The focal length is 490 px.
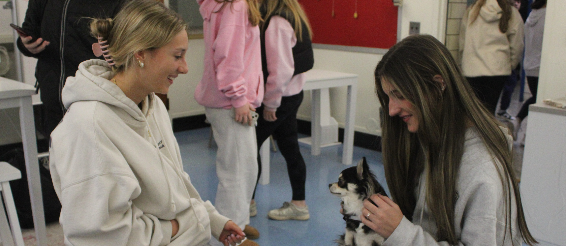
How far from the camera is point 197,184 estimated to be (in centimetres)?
367

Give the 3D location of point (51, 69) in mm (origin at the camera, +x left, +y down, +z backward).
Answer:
(1080, -248, -2267)

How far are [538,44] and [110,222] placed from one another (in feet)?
15.4

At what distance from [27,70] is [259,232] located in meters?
2.41

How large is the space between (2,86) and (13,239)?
814 mm

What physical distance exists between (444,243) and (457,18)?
11.1 ft

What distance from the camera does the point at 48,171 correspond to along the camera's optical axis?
2.95 metres

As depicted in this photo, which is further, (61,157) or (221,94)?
(221,94)

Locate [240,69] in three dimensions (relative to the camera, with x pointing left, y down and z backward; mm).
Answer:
(200, -249, -2285)

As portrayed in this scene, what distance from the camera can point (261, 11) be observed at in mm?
2628

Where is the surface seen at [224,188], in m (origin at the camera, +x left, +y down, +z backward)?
(0.30, 0.33, -2.46)

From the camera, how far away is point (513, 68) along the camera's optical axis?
4.13 m

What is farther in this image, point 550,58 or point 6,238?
point 550,58

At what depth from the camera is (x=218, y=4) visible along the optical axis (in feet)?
7.48

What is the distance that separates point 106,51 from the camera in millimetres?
1389

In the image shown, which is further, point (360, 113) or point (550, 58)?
point (360, 113)

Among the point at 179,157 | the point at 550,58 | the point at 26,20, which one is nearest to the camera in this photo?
the point at 179,157

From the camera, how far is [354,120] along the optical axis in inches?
184

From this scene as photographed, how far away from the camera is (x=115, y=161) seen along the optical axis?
1.25m

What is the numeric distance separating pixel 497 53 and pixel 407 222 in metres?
3.08

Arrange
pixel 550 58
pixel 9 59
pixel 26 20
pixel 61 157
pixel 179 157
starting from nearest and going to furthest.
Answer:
1. pixel 61 157
2. pixel 179 157
3. pixel 26 20
4. pixel 550 58
5. pixel 9 59

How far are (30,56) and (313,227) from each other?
71.2 inches

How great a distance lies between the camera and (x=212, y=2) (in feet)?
7.52
